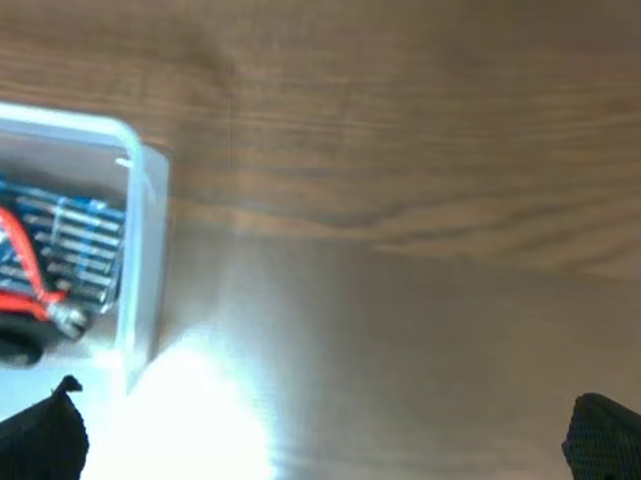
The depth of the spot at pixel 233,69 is 35.7 cm.
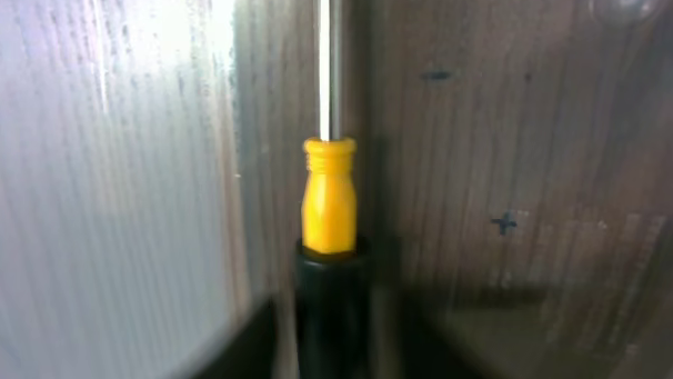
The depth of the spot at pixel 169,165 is 9.8 cm.
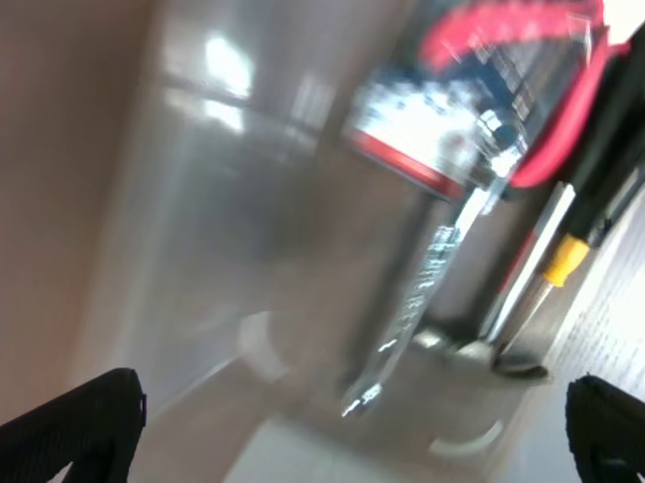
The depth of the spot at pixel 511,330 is 21.8 cm.
